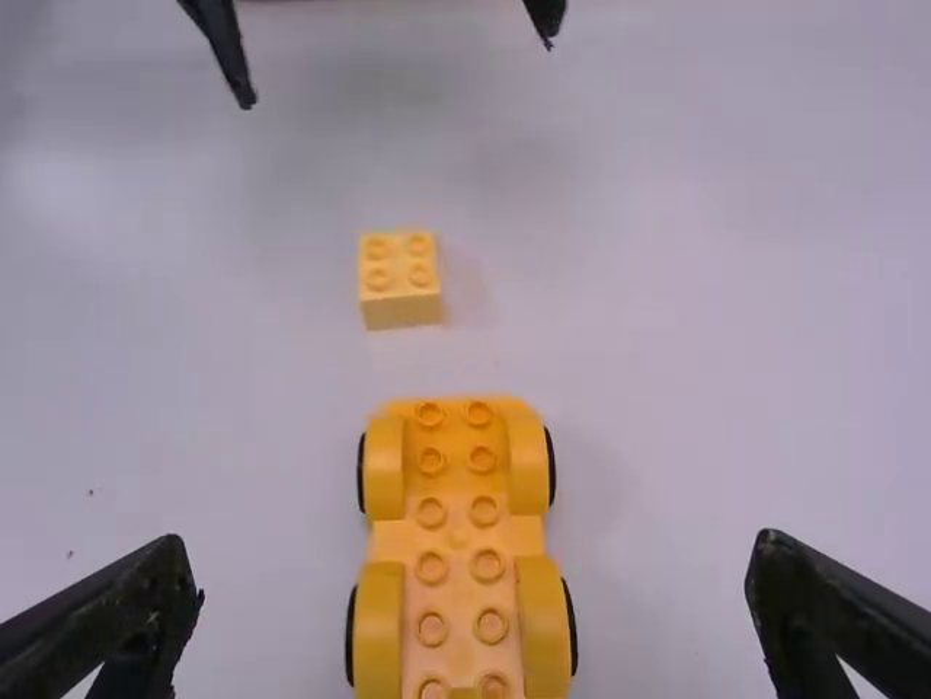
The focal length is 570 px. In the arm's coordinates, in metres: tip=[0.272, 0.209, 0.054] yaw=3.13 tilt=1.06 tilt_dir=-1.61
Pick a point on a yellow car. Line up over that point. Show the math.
Yellow car: pixel (460, 603)
Where the gripper would land: (463, 636)
Gap right in the image ≈ -0.001 m
Gap up in the image ≈ 0.008 m
Image right, in the arm's axes = (cos(yaw), sin(yaw)) = (cos(3.13), sin(3.13)) = (-1.000, 0.012)
Image up, in the arm's axes = (-sin(yaw), cos(yaw)) = (-0.012, -1.000)
Move = gap right · image right + gap up · image up = -0.001 · (-1.000, 0.012) + 0.008 · (-0.012, -1.000) = (0.001, -0.008) m
New position = tip + move = (0.272, 0.209) + (0.001, -0.008) = (0.273, 0.201) m
Distance to move = √(0.001² + (-0.008)²) = 0.008 m
Lined up before the move (within 0.02 m)? 0.008 < 0.02, so yes
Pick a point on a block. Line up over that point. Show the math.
Block: pixel (399, 273)
Where the gripper would land: (463, 636)
Gap right in the image ≈ -0.025 m
Gap up in the image ≈ 0.130 m
Image right, in the arm's axes = (cos(yaw), sin(yaw)) = (cos(3.13), sin(3.13)) = (-1.000, 0.012)
Image up, in the arm's axes = (-sin(yaw), cos(yaw)) = (-0.012, -1.000)
Move = gap right · image right + gap up · image up = -0.025 · (-1.000, 0.012) + 0.130 · (-0.012, -1.000) = (0.023, -0.130) m
New position = tip + move = (0.272, 0.209) + (0.023, -0.130) = (0.295, 0.079) m
Distance to move = √(0.023² + (-0.130)²) = 0.132 m
Lined up before the move (within 0.02 m)? 0.132 ≥ 0.02, so no
